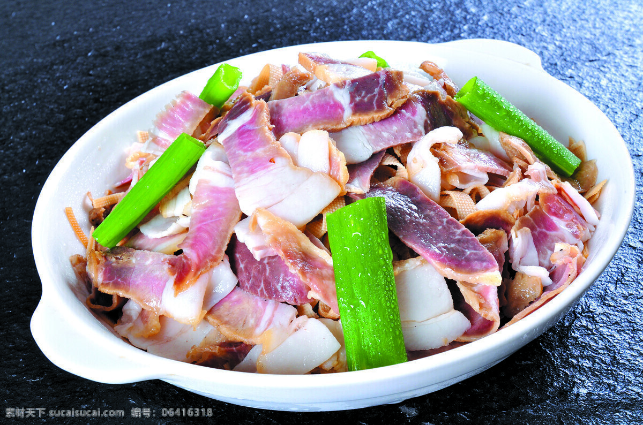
Distance from the green vegetable piece @ (366,284) to the cured meat slice @ (209,216)?
1: 0.179 meters
2: 0.114 meters
3: 0.046 meters
4: 0.073 meters
-> 4
Checking: how far is the food on plate from my camera right now?
1: 0.306 meters
2: 1.148 meters
3: 0.593 meters
4: 2.224 meters
-> 1
How much distance separates the camera from the cured meat slice @ (209,216)?
1: 0.323 meters
2: 0.169 meters
3: 0.089 meters
-> 1
How far into the scene is the plate handle @ (89,349), counting from the camera?
1: 0.300 meters
2: 0.543 meters
-> 1
Given the spot at (22,258) and the spot at (214,225), return the one farther from the camera.
1: the spot at (22,258)
2: the spot at (214,225)
-> 1
camera to the green vegetable piece @ (366,284) distance pls
1: 0.612 meters
2: 0.295 meters
-> 2
What distance is the spot at (577,137) from the camera at?
1: 0.190 meters
2: 0.095 meters
3: 0.380 meters
4: 0.757 meters
-> 3
